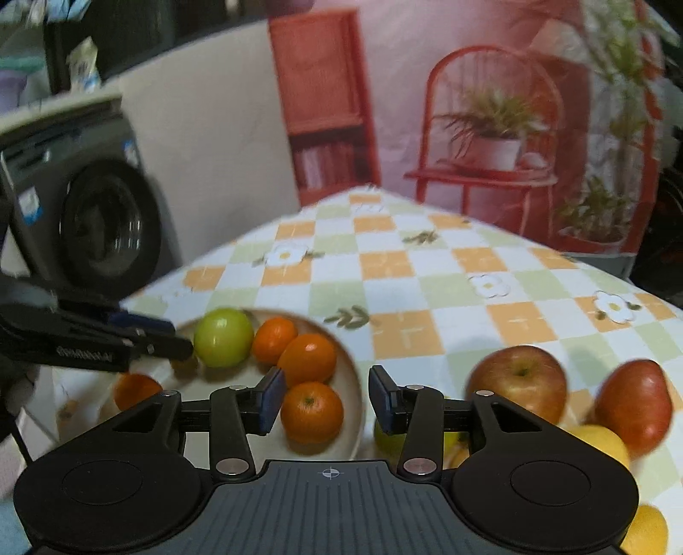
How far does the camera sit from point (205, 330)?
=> ~0.222 m.
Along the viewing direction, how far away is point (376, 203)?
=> ~0.502 m.
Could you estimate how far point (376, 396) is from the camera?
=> ~0.112 m.
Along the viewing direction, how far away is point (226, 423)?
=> ~0.075 m.
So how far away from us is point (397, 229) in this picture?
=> ~0.414 m.
